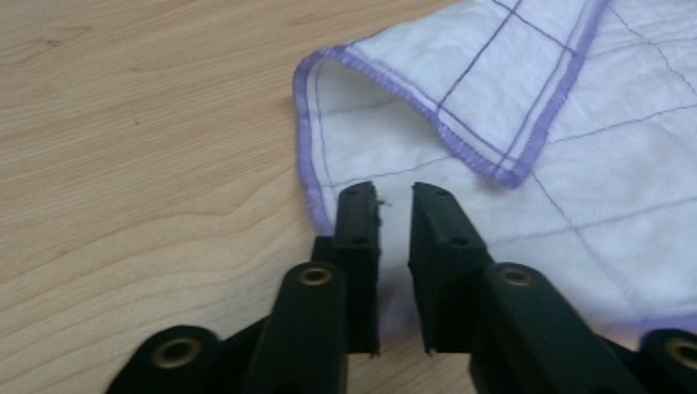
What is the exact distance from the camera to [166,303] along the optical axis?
145 mm

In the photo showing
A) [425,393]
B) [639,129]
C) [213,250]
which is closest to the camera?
[425,393]

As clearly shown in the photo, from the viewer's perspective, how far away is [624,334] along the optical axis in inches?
4.86

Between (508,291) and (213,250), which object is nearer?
(508,291)

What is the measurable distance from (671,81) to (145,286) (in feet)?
0.870

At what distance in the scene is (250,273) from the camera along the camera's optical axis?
15.0cm

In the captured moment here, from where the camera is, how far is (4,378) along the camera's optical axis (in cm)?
13.4

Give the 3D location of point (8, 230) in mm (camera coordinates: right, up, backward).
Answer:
(-144, -14, -165)

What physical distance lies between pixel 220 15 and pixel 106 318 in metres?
0.183

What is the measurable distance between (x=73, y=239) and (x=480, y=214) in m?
0.169

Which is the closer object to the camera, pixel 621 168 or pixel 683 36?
pixel 621 168

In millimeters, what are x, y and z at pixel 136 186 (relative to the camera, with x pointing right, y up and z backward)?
(-95, 5, -174)

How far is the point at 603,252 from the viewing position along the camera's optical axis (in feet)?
0.486

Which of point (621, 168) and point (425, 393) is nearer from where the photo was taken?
point (425, 393)

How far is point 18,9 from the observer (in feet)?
0.813

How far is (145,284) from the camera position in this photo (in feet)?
0.492

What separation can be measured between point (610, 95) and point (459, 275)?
0.571ft

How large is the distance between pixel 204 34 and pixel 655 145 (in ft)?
0.798

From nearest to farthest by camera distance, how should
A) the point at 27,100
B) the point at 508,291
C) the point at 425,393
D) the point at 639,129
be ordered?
the point at 508,291
the point at 425,393
the point at 639,129
the point at 27,100

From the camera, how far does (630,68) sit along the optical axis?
20.0 cm

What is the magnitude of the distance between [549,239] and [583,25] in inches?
5.20

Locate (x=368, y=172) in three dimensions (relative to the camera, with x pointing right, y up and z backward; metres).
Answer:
(0.009, 0.011, -0.168)

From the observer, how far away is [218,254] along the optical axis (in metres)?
0.155
